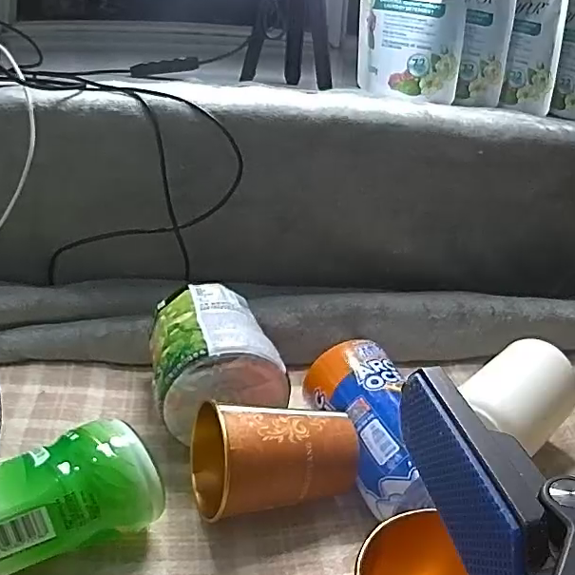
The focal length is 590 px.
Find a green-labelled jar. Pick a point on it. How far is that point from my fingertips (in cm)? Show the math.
Where the fingertips would meet: at (200, 369), depth: about 13.1 cm
Green-labelled jar: at (212, 354), depth: about 33.7 cm
Ahead = object depth - fingertip depth = 33.7 - 13.1 = 20.6 cm
Right of the fingertips: about 0.7 cm
Down from the fingertips: about 4.6 cm
Distance = sqrt(ahead^2 + right^2 + down^2) = sqrt(20.6^2 + 0.7^2 + 4.6^2) = 21.1 cm
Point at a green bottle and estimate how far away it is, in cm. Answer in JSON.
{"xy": [60, 501], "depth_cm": 25.7}
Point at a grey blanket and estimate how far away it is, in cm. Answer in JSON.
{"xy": [339, 201], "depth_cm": 46.5}
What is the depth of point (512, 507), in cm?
6.9
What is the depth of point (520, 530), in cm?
6.5
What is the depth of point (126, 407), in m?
0.407
